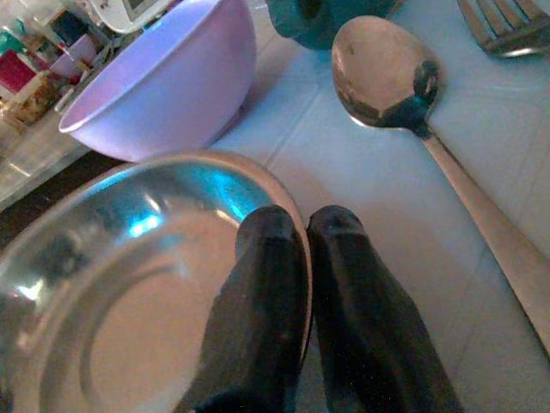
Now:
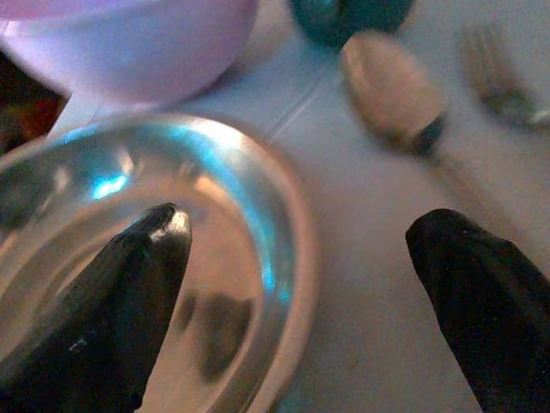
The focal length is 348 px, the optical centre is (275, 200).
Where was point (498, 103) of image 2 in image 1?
[497, 43]
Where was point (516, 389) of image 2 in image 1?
on the gripper
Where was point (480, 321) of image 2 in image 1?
on the gripper
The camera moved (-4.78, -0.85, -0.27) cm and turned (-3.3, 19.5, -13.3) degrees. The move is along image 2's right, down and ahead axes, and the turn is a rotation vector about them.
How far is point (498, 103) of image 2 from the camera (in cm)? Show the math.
In image 1: (497, 43)
Lens distortion: small
With the camera's turn undone = (497, 43) rotated by (3.3, -19.5, 13.3) degrees = (386, 80)
Disparity in x = 386 - 498 = -112 px
Pixels from centre = 386 - 275 = 111 px
Depth = (focal length · move right - pixels from centre · move ahead) / disparity = (348 · (-4.78) - 111 · (-0.27)) / (-112) = (-1663.44 - (-29.97)) / (-112) = -1633.47 / (-112) = 14.6 cm
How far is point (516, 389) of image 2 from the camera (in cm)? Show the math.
In image 1: it moves with the camera, so can't triangulate
Estimated depth ≈ 6.3 cm
